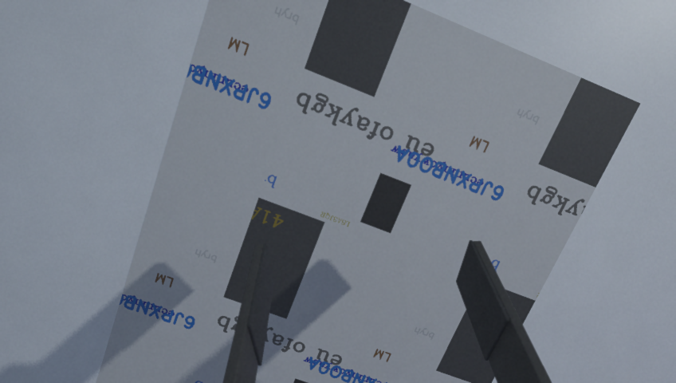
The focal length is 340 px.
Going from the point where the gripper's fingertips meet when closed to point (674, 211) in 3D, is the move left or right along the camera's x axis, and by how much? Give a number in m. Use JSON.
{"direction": "right", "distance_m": 0.164}

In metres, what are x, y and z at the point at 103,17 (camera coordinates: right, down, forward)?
(-0.109, -0.080, 0.157)

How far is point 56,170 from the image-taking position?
169 mm

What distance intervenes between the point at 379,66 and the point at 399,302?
122 mm

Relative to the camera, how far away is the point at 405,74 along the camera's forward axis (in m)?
0.16

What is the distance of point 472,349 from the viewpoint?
0.624 ft

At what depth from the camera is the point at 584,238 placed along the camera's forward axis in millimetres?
179

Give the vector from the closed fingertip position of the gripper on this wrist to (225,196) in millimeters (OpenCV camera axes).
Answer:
(-69, -25, 40)

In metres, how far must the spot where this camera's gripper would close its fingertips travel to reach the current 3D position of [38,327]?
0.19

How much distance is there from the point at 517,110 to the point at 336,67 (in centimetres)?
9.1

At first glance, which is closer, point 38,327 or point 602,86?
point 602,86

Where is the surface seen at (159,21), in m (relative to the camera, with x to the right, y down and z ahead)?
(-0.083, -0.079, 0.157)

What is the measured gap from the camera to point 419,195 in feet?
0.57

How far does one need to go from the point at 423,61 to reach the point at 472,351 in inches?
6.22

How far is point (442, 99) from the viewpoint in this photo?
0.541ft

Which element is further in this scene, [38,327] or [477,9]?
[38,327]

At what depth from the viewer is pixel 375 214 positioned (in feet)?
0.57

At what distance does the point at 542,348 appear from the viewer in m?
0.19

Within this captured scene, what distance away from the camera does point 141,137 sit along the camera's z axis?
0.547 ft

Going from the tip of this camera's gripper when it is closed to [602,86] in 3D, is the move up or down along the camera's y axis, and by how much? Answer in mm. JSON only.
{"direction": "up", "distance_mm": 79}

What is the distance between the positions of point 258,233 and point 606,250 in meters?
0.18

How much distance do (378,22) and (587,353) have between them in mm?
213

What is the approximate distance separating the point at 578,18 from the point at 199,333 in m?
0.25

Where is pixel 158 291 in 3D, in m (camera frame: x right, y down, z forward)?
(-0.096, 0.054, 0.182)
